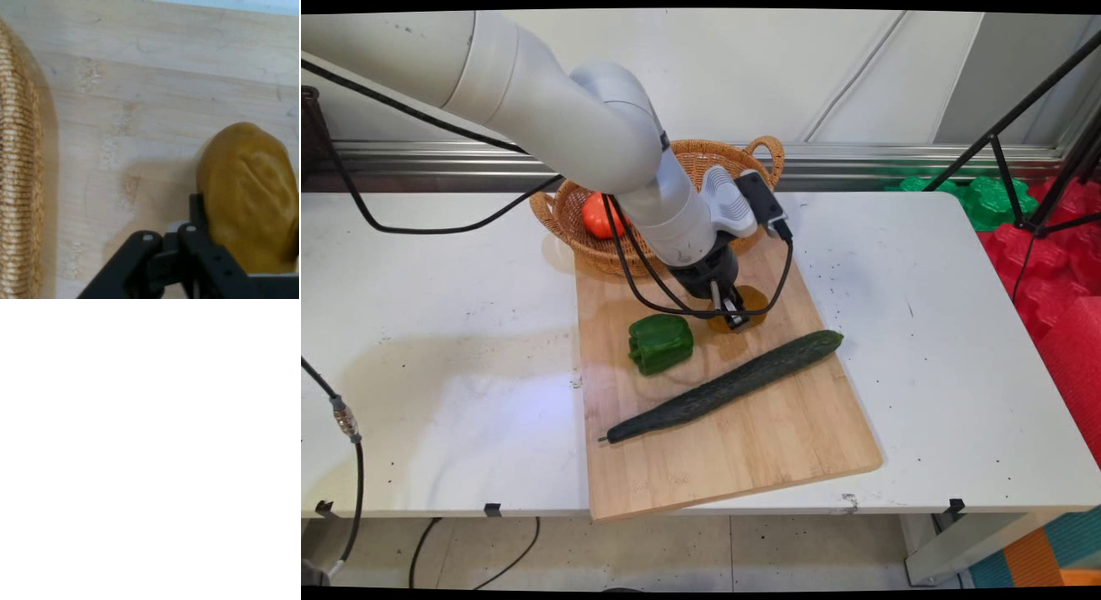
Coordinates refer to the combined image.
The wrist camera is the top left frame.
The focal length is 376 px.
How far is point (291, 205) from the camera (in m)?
0.153
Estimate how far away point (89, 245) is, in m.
0.231
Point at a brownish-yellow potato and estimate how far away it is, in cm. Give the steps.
Pixel: (250, 194)
Opposite edges: (207, 215), (296, 187)
Span in the image = √((296 − 207)² + (215 − 187)²) = 93 px
True span ≈ 4.0 cm
Distance = focal length × true span / span in the image = 376 × 4.0 / 93 = 16.2 cm
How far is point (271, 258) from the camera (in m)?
0.149
